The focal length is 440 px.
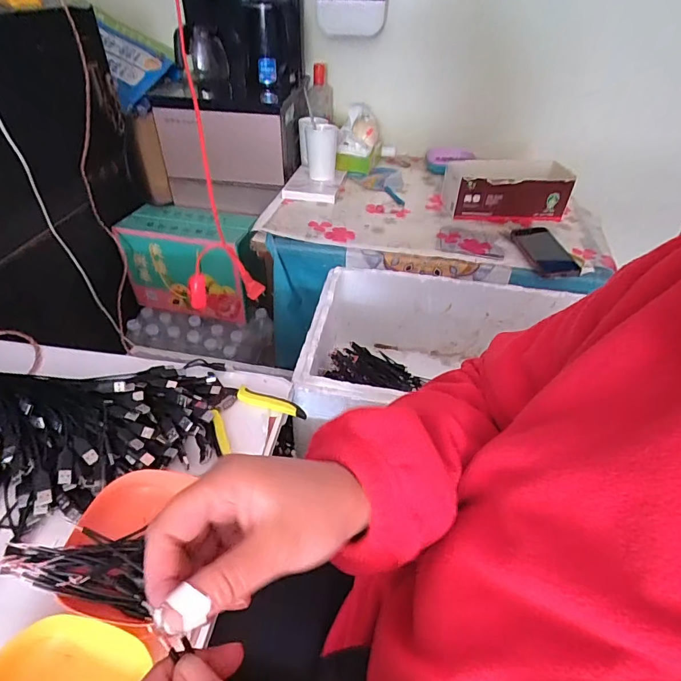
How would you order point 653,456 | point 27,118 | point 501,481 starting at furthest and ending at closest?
point 27,118 > point 501,481 > point 653,456

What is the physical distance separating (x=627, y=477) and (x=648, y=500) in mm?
12

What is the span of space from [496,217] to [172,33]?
87.1 cm

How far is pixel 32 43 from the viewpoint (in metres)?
0.718

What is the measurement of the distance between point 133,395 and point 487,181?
0.787 metres

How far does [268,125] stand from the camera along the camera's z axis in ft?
3.252

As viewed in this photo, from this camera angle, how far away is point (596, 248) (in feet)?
2.956

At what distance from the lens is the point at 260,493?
23.0 centimetres

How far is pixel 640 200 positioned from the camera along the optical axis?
134.8 cm

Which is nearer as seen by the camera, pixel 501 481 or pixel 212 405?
pixel 501 481

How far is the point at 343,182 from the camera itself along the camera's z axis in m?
1.107

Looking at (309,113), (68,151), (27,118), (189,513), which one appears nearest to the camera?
(189,513)

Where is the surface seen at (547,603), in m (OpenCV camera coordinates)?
(0.095, 0.121, 0.202)

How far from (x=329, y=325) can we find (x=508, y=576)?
0.744 meters

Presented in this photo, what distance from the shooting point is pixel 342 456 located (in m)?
0.274

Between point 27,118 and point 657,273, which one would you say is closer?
point 657,273

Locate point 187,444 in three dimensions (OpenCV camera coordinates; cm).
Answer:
(-18.1, 12.3, 51.5)

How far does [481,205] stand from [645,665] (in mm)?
914

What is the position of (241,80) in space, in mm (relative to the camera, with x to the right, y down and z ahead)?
(-249, -656, 1100)

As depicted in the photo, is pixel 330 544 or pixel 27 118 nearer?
pixel 330 544

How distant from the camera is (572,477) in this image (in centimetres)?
21.5

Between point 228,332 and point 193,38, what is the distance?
70.7 centimetres

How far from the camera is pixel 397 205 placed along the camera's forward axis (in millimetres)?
1023
